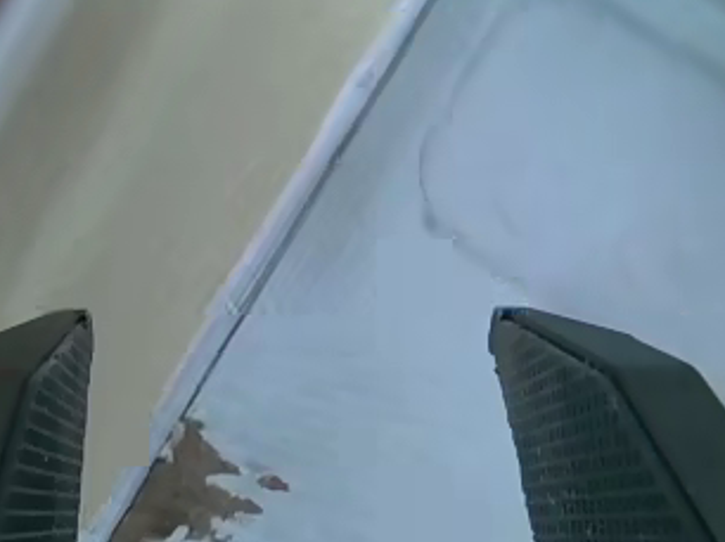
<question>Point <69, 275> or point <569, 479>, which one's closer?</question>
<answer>point <569, 479></answer>
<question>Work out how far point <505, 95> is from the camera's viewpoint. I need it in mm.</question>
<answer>158 millimetres</answer>
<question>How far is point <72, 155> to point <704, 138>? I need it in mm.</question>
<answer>104 millimetres</answer>
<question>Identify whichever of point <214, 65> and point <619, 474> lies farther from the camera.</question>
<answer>point <214, 65></answer>
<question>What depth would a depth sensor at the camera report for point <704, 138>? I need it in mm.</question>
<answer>165 millimetres</answer>
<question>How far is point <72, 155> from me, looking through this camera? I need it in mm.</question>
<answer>145 millimetres</answer>
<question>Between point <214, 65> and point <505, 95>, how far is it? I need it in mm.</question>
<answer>48 millimetres</answer>
